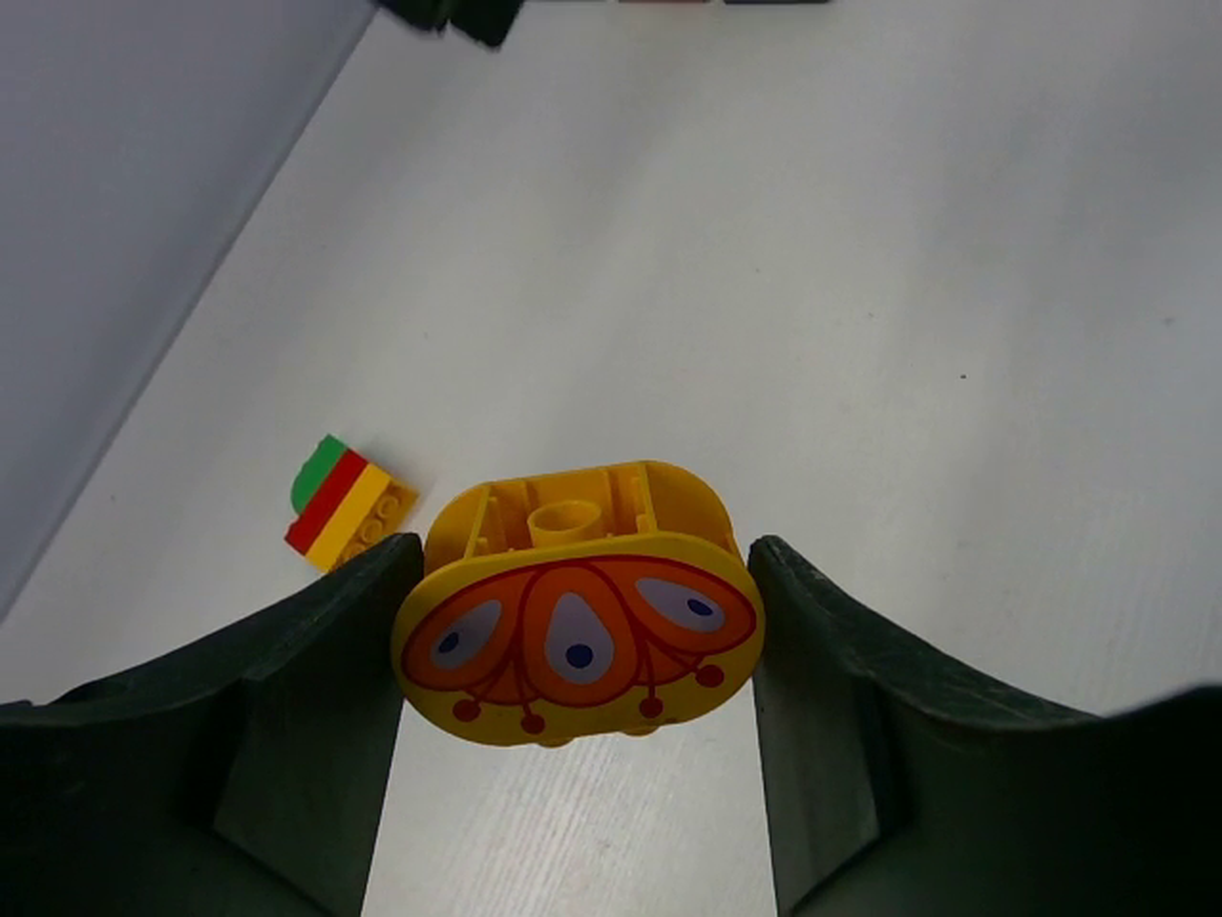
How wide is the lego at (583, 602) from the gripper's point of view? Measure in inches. 2.3 in.
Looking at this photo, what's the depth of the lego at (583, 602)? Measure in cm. 11.9 cm.
